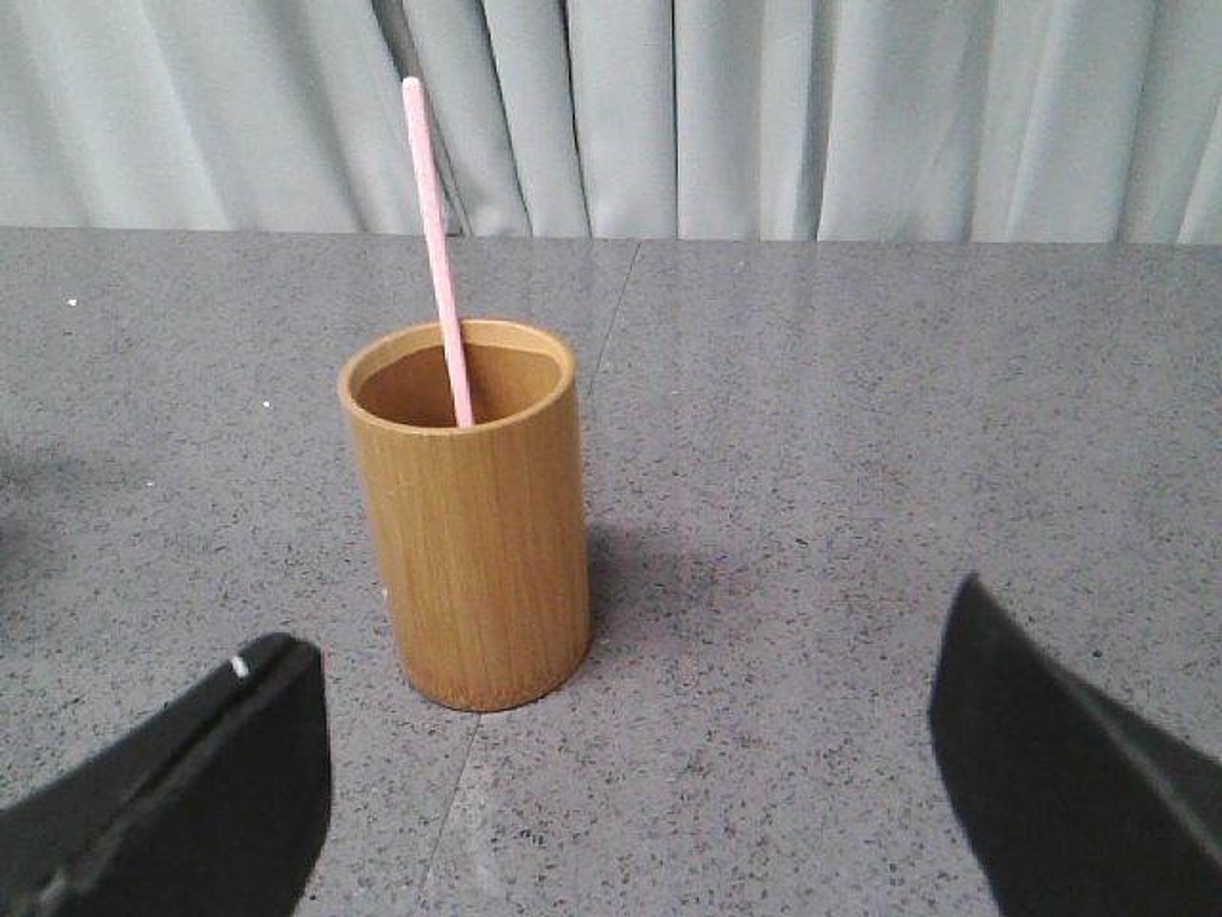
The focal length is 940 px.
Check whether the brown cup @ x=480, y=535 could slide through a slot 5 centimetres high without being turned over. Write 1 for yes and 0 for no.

0

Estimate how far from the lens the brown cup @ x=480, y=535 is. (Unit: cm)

Estimated at 31.8 centimetres.

